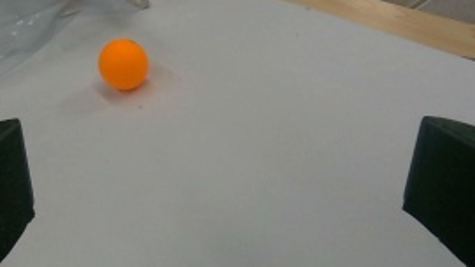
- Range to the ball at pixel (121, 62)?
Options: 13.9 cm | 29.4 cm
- 29.4 cm
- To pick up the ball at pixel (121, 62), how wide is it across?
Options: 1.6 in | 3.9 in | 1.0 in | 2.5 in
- 1.6 in
